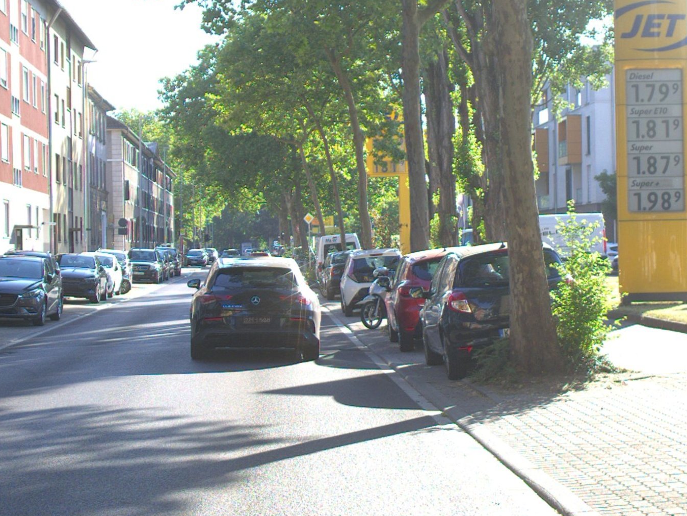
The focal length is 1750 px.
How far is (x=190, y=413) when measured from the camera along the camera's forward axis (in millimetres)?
16074

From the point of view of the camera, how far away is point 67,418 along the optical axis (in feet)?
51.1

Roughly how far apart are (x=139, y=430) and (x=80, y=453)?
6.02 ft

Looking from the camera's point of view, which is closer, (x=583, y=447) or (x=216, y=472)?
(x=216, y=472)

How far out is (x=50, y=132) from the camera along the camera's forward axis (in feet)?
239

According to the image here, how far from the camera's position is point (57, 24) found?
7673 centimetres

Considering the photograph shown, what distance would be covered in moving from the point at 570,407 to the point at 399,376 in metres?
5.41

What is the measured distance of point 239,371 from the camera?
2178 centimetres

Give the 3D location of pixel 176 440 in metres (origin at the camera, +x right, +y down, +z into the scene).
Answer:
(-1.31, 1.42, 13.66)

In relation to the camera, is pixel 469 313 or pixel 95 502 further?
pixel 469 313

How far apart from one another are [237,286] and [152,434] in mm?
9190

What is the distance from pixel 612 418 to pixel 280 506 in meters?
5.34

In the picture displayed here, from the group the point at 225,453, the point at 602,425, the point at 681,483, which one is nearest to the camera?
the point at 681,483

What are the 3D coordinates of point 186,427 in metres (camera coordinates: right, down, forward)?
(-1.31, 1.41, 14.58)

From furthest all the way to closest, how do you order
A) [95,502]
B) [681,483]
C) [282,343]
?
[282,343]
[681,483]
[95,502]

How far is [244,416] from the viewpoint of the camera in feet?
51.7

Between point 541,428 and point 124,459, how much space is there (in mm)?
3917

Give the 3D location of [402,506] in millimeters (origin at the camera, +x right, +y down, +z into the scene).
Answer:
(349, 1457, 10339)

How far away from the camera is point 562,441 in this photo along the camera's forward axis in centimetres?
1368

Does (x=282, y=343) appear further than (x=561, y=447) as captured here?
Yes

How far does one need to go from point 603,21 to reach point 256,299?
2513 cm

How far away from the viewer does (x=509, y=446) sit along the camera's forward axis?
13626 mm

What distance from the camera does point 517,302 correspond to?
19.7 m
